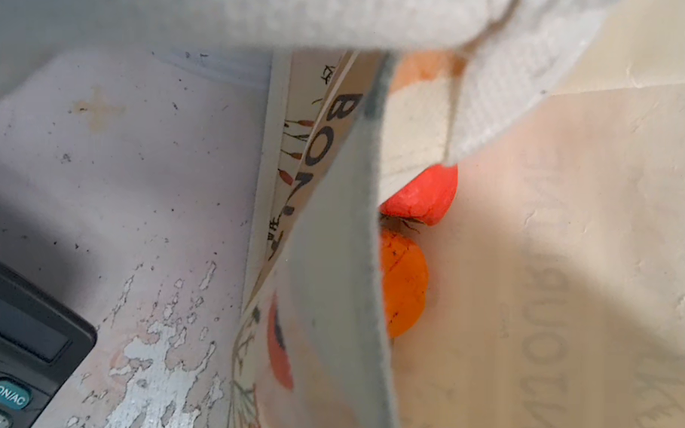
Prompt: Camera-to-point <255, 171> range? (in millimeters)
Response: 324 mm from the camera.

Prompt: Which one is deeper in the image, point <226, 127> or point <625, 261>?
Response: Point <226, 127>, it's more distant.

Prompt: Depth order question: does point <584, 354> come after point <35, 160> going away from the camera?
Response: no

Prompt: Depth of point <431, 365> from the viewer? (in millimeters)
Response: The camera is 279 mm from point <431, 365>.

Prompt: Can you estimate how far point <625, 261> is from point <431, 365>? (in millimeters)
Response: About 114 mm.

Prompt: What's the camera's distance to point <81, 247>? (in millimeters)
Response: I'd say 297 mm.

